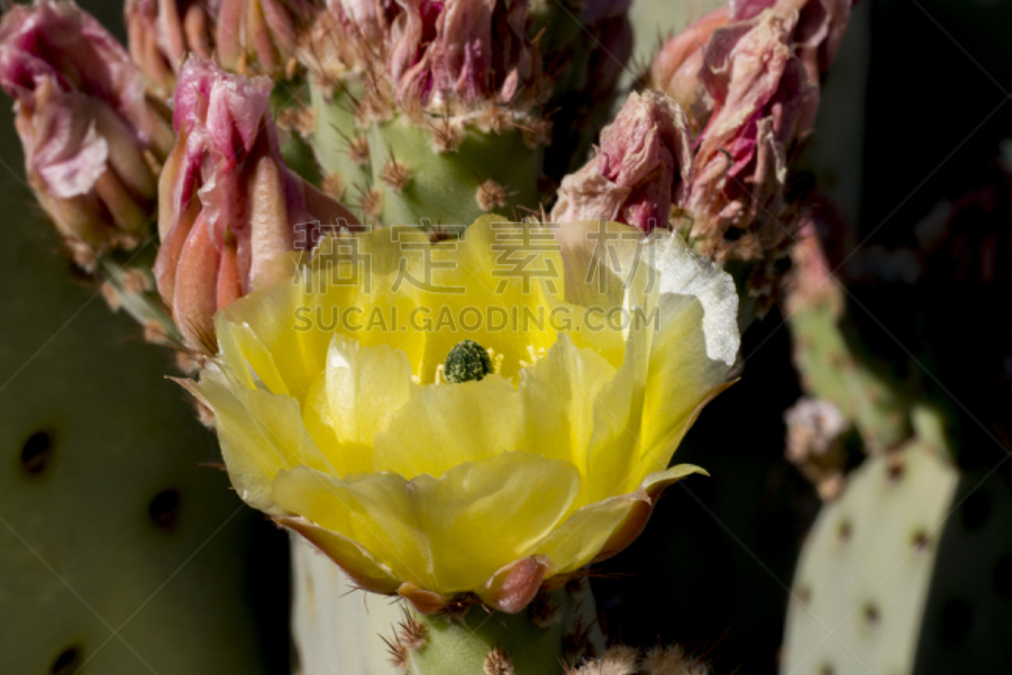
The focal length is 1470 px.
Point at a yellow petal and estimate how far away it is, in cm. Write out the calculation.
Location: (441, 514)
Endpoints: (275, 502), (566, 511)
Size in the image = √((566 − 275)² + (511 − 502)²) = 291 px
True size ≈ 3.4 cm
Distance from the camera = focal length × true size / size in the image = 1470 × 3.4 / 291 = 17.2 cm
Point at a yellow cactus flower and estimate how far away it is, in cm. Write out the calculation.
Location: (469, 399)
Endpoints: (220, 446), (736, 352)
Size in the image = √((736 − 220)² + (446 − 352)²) = 524 px
True size ≈ 6.4 cm
Distance from the camera = focal length × true size / size in the image = 1470 × 6.4 / 524 = 18.0 cm
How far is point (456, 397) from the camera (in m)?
0.170
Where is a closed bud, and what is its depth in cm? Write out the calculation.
Location: (230, 199)
Endpoints: (214, 349), (236, 77)
Size in the image = √((236 − 214)² + (349 − 77)²) = 273 px
True size ≈ 3.7 cm
Distance from the camera = focal length × true size / size in the image = 1470 × 3.7 / 273 = 19.9 cm
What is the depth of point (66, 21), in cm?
23.9
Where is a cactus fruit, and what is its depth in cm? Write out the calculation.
Location: (425, 167)
Endpoints: (316, 155), (536, 180)
Size in the image = √((536 − 316)² + (180 − 155)²) = 221 px
True size ≈ 3.5 cm
Distance from the camera = focal length × true size / size in the image = 1470 × 3.5 / 221 = 23.3 cm
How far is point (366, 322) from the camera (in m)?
0.190
